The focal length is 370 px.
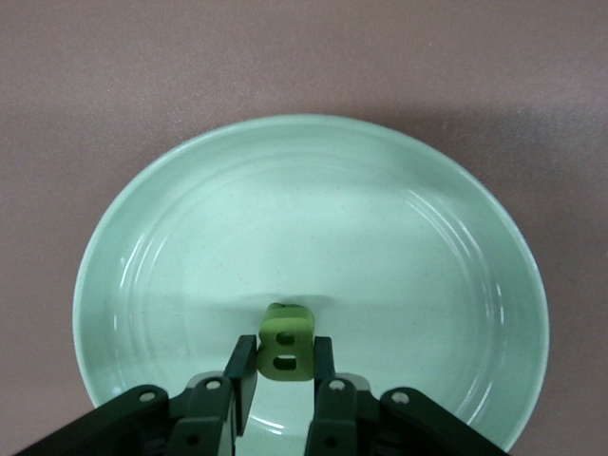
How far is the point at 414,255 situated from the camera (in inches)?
6.47

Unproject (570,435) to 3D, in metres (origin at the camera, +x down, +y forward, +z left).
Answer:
(0.105, 0.189, -0.136)

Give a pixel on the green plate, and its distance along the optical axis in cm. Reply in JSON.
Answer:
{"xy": [142, 247], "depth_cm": 16.3}

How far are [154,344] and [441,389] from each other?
14.2 cm

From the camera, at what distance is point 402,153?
0.135m

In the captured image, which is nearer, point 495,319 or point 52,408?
point 495,319

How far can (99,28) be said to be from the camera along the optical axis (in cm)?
15.1

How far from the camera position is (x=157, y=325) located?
178mm

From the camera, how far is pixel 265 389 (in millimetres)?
188

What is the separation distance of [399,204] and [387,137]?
0.037 m

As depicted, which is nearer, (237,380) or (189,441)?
(189,441)

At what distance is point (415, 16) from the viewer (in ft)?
0.471

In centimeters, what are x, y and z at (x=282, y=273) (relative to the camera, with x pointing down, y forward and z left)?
(1.9, 17.1, 1.1)

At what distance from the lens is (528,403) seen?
0.503 ft

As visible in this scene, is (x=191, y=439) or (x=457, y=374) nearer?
(x=191, y=439)

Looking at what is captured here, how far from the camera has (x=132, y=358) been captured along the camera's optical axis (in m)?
0.176

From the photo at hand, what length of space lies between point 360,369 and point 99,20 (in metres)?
0.194

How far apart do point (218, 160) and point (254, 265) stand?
0.051 m
